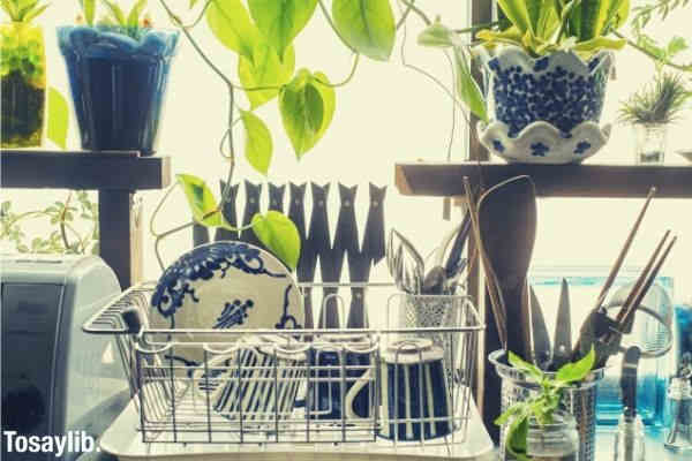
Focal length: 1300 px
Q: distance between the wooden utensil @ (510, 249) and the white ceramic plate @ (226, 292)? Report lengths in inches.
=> Roughly 13.7 inches
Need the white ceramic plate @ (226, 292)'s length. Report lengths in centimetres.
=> Roughly 17.5 centimetres
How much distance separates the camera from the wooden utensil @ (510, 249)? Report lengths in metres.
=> Roughly 1.441 metres
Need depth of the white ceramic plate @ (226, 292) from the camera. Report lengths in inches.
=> Roughly 61.4 inches
